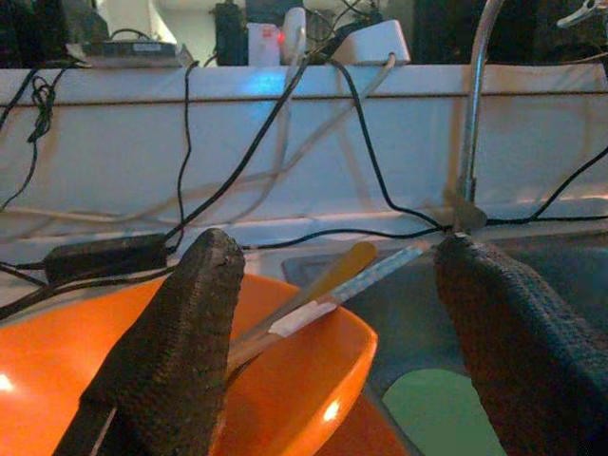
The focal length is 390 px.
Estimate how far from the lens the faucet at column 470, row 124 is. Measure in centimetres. Estimated at 49.8 centimetres.
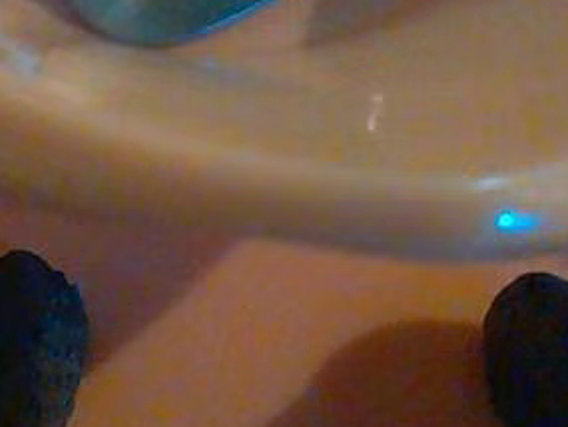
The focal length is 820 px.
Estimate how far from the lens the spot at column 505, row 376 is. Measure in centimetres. Estimated at 9.3 centimetres.
